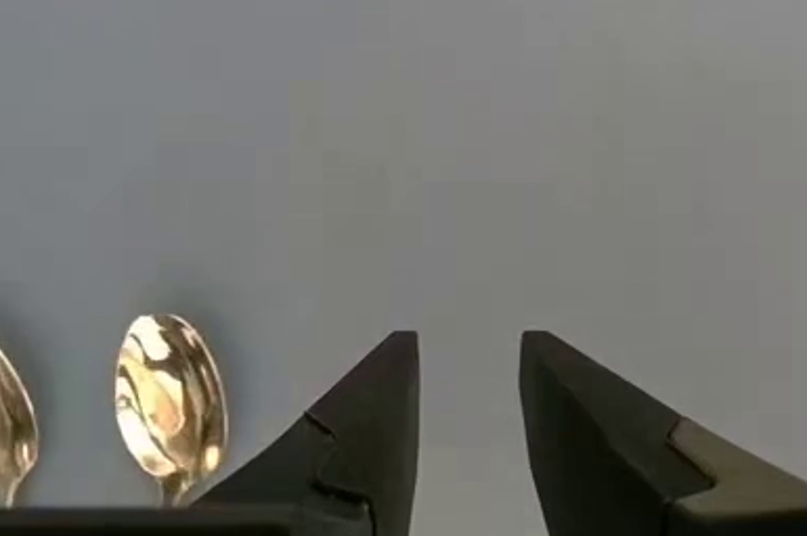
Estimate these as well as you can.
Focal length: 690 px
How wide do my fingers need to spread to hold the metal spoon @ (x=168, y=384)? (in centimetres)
3.2
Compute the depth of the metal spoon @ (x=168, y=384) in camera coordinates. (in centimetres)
19.3
